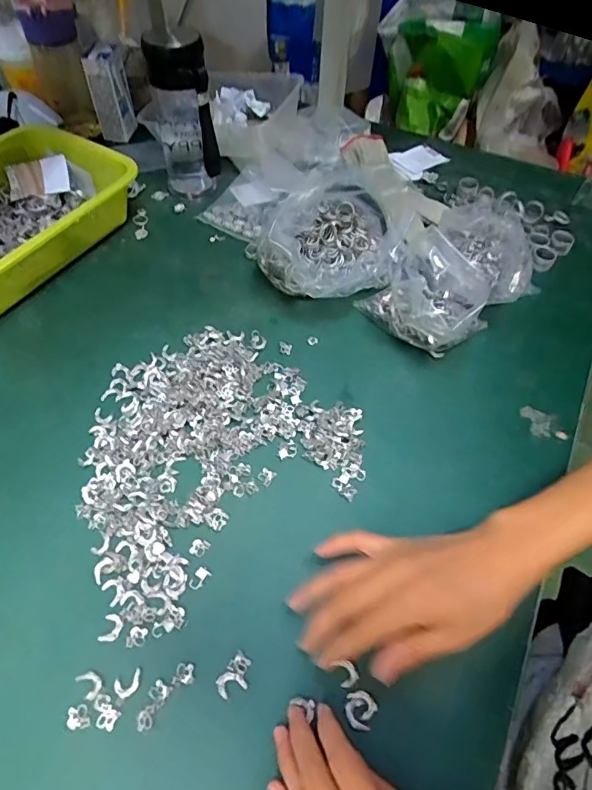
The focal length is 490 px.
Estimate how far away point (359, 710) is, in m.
0.326
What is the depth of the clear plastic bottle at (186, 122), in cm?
61.1
